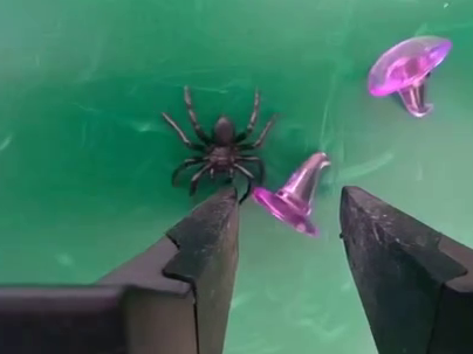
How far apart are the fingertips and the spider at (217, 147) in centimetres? 3.0 centimeters
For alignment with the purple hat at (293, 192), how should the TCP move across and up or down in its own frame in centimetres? 0.3 centimeters left, 0.5 centimeters up
